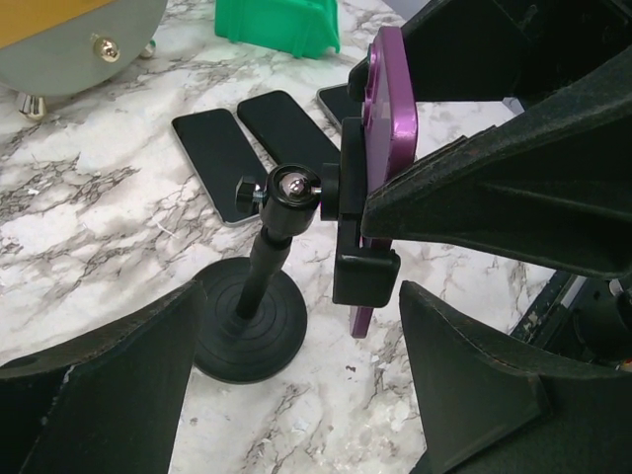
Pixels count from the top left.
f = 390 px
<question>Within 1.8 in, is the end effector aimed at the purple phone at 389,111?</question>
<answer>No.</answer>
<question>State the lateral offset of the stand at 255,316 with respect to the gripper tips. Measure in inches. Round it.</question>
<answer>Left: 2 in.</answer>
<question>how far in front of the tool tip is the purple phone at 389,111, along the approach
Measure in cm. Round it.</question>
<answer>Around 2 cm.</answer>
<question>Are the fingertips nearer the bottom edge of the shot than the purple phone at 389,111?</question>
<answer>Yes.</answer>
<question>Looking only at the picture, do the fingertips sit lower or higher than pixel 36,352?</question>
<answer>Higher.</answer>
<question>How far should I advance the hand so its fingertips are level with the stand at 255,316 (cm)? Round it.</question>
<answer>Around 8 cm.</answer>
